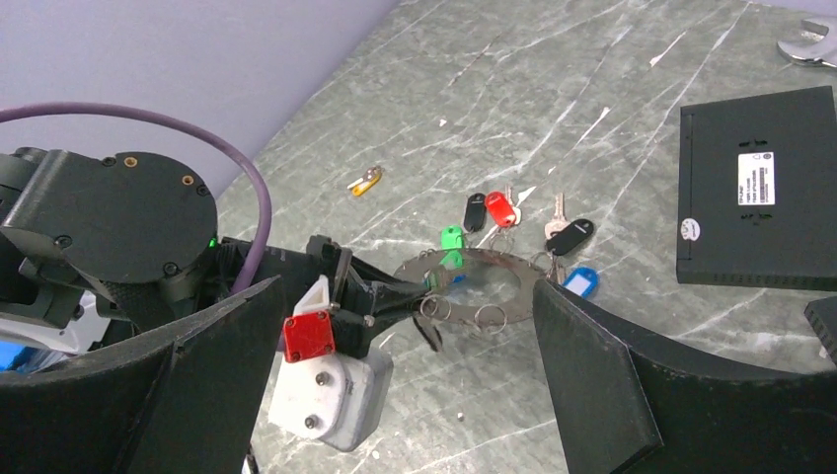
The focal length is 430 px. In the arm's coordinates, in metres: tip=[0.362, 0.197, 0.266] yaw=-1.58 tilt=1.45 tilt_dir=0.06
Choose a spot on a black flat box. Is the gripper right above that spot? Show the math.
Black flat box: pixel (755, 202)
Going straight down, the gripper lands at: (578, 409)
Error right in the image ≈ 0.159 m
Error up in the image ≈ 0.125 m
Image right, in the arm's axes = (cos(yaw), sin(yaw)) = (cos(-1.58), sin(-1.58)) = (-0.009, -1.000)
Image up, in the arm's axes = (-sin(yaw), cos(yaw)) = (1.000, -0.009)
Move = error right * image right + error up * image up = 0.159 * (-0.009, -1.000) + 0.125 * (1.000, -0.009) = (0.124, -0.160) m
Goal = tip + move = (0.362, 0.197) + (0.124, -0.160) = (0.486, 0.037) m
Distance to move = sqrt(0.124^2 + (-0.160)^2) = 0.202 m
Lined up (within 0.02 m)? 0.202 >= 0.02, so no
